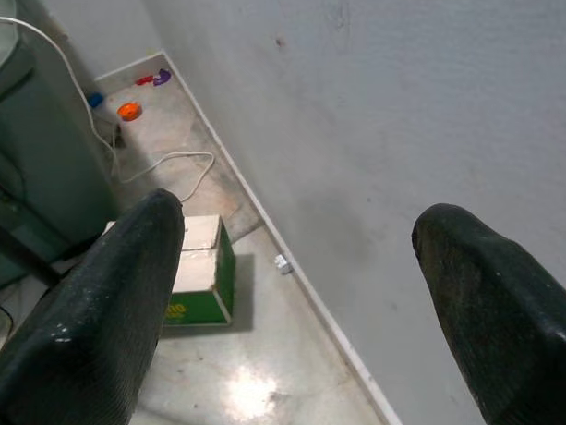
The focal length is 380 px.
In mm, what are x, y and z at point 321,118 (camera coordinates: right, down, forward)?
(37, -89, 349)

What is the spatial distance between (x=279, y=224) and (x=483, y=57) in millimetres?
684

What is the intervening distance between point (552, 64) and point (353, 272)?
36.3 centimetres

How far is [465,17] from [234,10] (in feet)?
1.098

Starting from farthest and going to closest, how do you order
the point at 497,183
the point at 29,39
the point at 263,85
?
the point at 29,39 → the point at 263,85 → the point at 497,183

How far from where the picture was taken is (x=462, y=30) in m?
0.167

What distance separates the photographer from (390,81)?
0.756 ft

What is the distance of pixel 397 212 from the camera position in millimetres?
298

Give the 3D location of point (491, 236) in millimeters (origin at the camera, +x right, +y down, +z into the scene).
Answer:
(43, 5, 76)

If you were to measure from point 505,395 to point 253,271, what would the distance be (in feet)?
2.937

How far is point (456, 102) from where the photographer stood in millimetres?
190

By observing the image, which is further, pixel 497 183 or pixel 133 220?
pixel 497 183

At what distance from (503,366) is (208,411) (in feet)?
2.752

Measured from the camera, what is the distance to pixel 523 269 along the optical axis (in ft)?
0.219

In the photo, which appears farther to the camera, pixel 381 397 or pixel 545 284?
pixel 381 397

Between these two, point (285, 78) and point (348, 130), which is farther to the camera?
point (285, 78)

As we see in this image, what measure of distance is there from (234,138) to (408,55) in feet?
2.273

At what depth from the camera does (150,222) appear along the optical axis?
0.264ft

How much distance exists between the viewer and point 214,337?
0.866 m

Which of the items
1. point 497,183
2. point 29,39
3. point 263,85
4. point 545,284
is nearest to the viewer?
point 545,284

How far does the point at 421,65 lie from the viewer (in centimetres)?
19.9

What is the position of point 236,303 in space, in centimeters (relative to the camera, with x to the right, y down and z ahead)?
(-11.2, 22.0, 90.5)

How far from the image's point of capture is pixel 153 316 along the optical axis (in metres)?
0.079
